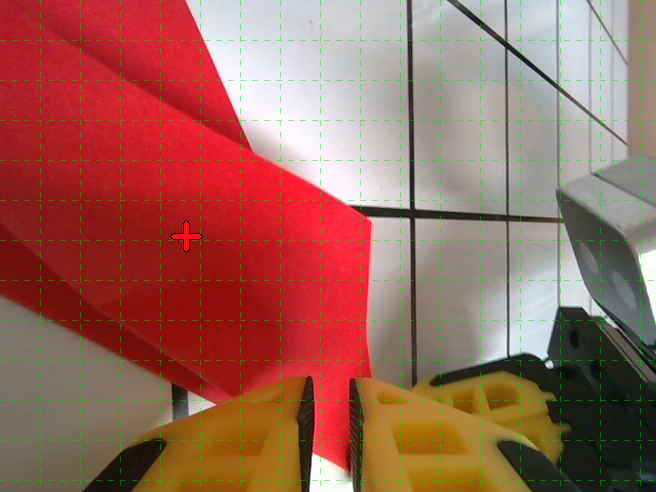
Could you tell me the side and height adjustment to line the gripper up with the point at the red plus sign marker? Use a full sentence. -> Relative to where the gripper currently aims, the point at the red plus sign marker lies 3.4 centimeters to the left and 3.3 centimeters up.
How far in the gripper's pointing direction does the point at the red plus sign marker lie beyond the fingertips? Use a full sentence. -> The approach depth from the fingertips to the point at the red plus sign marker is about 1.5 centimeters.
